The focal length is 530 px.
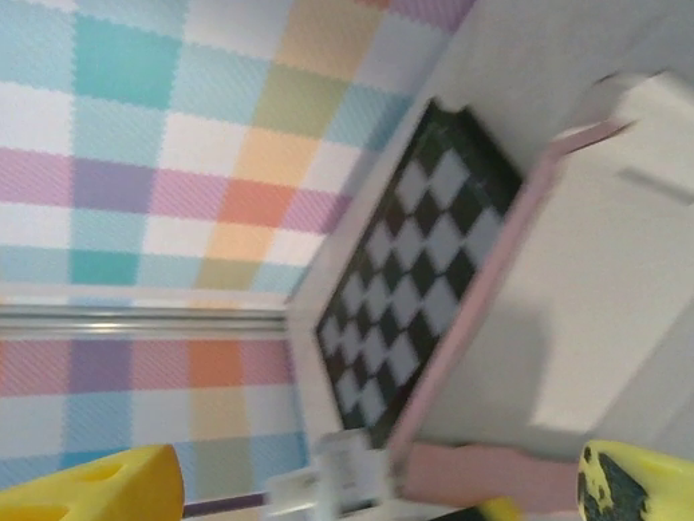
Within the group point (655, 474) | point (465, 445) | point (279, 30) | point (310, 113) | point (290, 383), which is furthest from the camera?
point (290, 383)

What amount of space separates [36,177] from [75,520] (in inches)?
24.98

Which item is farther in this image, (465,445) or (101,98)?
(101,98)

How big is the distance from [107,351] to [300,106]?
1.703ft

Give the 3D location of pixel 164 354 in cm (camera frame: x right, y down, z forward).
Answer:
(-30.0, 15.5, 87.4)

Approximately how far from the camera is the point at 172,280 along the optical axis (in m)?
0.828

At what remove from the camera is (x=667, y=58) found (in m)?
0.328

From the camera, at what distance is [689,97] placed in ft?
0.656

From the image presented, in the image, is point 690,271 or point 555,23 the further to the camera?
point 555,23

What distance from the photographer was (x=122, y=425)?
0.788 metres

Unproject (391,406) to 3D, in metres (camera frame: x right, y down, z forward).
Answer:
(0.046, 0.148, 0.528)

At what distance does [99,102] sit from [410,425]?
45.6 cm

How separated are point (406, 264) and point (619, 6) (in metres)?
0.273

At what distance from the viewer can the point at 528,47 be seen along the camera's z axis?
1.445 ft

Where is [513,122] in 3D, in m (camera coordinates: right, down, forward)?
(0.144, -0.119, 0.451)

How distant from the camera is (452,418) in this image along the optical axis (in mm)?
284

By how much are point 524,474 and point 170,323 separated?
2.323 feet

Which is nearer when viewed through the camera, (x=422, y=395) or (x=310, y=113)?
(x=422, y=395)

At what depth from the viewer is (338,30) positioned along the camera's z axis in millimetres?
519

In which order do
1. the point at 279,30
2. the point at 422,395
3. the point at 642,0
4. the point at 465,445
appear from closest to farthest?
1. the point at 422,395
2. the point at 465,445
3. the point at 642,0
4. the point at 279,30

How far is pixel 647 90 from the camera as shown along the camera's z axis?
0.645 ft

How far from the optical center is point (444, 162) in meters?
0.471

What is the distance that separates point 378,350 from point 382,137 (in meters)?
0.265
